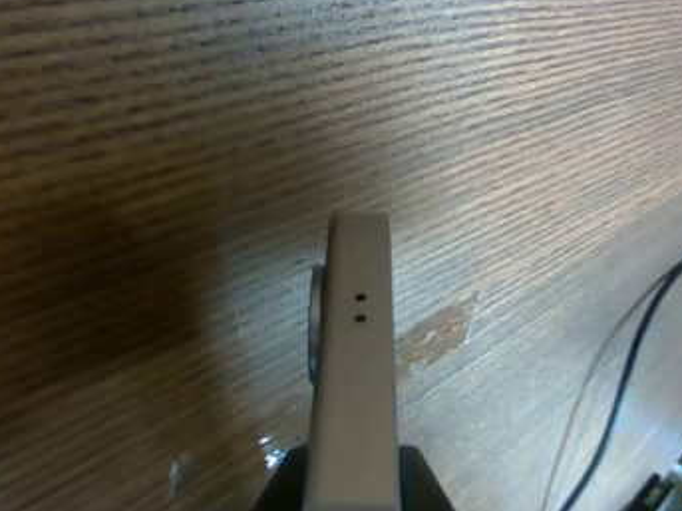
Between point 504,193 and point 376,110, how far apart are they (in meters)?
0.054

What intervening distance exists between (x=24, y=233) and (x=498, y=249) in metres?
0.115

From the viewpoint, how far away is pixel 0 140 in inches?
2.78

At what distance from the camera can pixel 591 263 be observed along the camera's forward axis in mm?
215

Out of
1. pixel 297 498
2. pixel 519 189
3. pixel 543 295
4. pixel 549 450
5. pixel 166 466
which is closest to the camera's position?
pixel 297 498

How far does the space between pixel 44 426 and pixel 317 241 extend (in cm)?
5.1

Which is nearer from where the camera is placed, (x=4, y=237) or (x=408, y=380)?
(x=4, y=237)

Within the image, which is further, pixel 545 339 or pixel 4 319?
pixel 545 339

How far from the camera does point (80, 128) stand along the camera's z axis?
0.076 meters

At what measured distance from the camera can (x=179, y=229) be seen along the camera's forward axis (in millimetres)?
92

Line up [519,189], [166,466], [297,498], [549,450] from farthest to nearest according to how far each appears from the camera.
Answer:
[549,450], [519,189], [166,466], [297,498]

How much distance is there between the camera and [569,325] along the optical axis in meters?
0.224

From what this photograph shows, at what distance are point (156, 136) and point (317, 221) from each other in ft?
0.115

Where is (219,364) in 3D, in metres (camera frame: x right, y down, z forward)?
(-0.020, 0.018, 0.109)

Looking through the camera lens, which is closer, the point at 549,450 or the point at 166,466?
the point at 166,466

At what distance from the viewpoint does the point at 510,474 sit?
24.8cm

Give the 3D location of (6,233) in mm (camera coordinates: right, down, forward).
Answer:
(-38, -3, 75)

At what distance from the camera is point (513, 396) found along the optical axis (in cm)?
21.5

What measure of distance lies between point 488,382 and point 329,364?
12.5 cm

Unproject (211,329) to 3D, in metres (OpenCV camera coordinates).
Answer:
(-0.021, 0.012, 0.104)

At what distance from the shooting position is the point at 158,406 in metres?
0.103

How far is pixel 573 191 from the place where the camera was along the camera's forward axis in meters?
0.180
